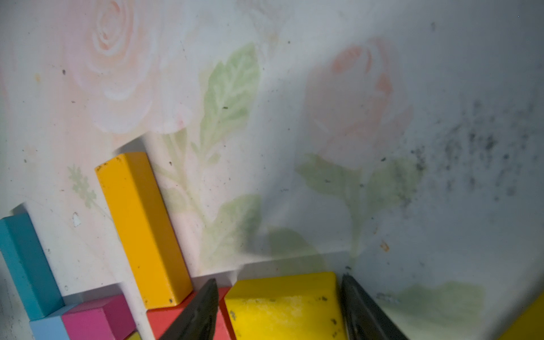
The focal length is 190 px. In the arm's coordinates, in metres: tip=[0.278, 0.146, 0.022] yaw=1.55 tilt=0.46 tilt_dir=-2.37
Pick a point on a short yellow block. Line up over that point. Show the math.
Short yellow block: pixel (282, 306)
Spot straight below the gripper: (281, 283)
Gap right in the image ≈ 0.002 m
Gap up in the image ≈ -0.007 m
Image right, in the arm's axes = (cos(yaw), sin(yaw)) = (cos(1.55), sin(1.55)) = (0.021, 1.000)
Image up, in the arm's axes = (-sin(yaw), cos(yaw)) = (-1.000, 0.021)
Move = gap right × image right + gap up × image up = 0.002 × (0.021, 1.000) + (-0.007) × (-1.000, 0.021) = (0.007, 0.002) m
Target = tip + move = (0.278, 0.146) + (0.007, 0.002) = (0.285, 0.148) m
Length of the move = √(0.007² + 0.002²) = 0.007 m
Lined up before moving (within 0.02 m)? 0.007 < 0.02, so yes
